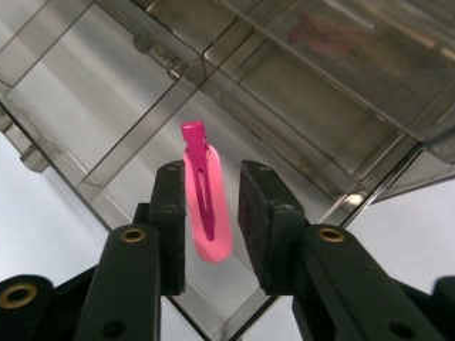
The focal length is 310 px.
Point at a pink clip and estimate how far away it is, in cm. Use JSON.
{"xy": [205, 185], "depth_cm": 9.7}
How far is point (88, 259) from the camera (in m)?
0.155
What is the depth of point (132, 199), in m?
0.159
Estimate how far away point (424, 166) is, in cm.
8.1
